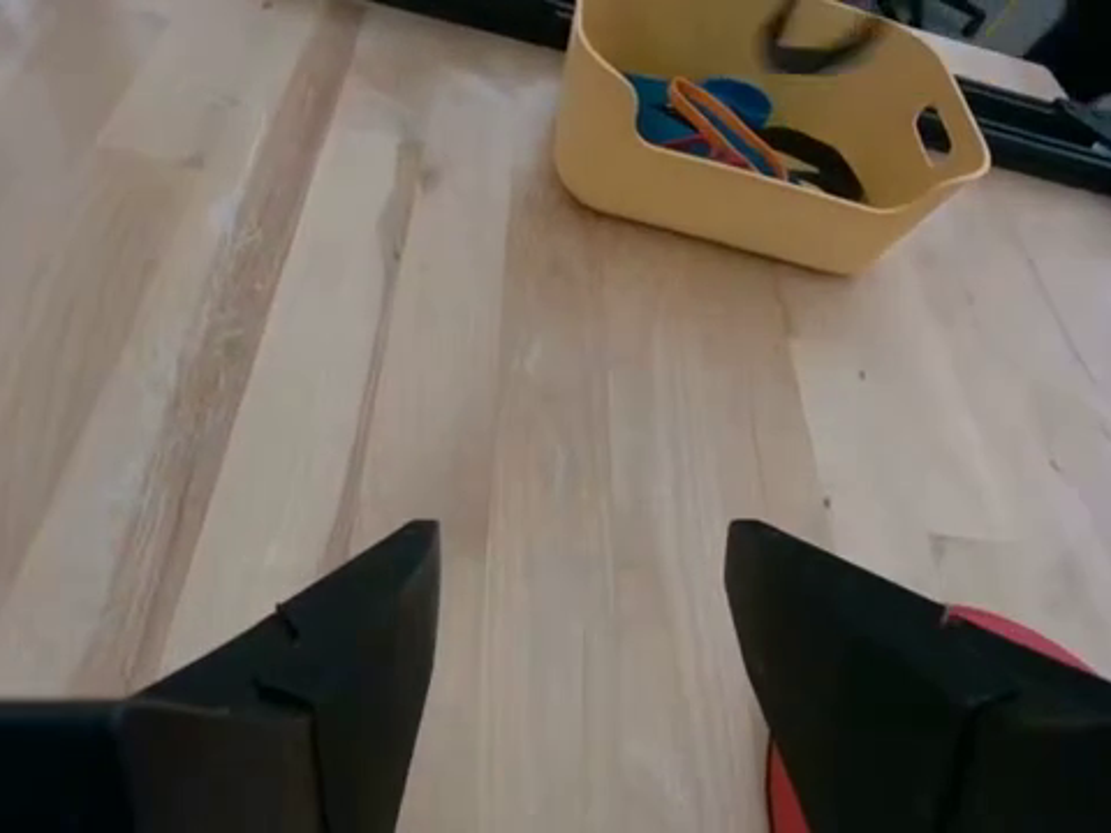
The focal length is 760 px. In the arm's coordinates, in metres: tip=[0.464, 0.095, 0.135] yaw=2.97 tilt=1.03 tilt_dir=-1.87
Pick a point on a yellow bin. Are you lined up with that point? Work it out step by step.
Yellow bin: pixel (693, 38)
Where the gripper would land, going straight down: (444, 770)
Gap right in the image ≈ 0.113 m
Gap up in the image ≈ 0.381 m
Image right, in the arm's axes = (cos(yaw), sin(yaw)) = (cos(2.97), sin(2.97)) = (-0.985, 0.171)
Image up, in the arm's axes = (-sin(yaw), cos(yaw)) = (-0.171, -0.985)
Move = gap right * image right + gap up * image up = 0.113 * (-0.985, 0.171) + 0.381 * (-0.171, -0.985) = (-0.176, -0.356) m
Goal = tip + move = (0.464, 0.095) + (-0.176, -0.356) = (0.288, -0.261) m
Length of the move = sqrt((-0.176)^2 + (-0.356)^2) = 0.397 m
Lined up (within 0.02 m)? 0.397 >= 0.02, so no
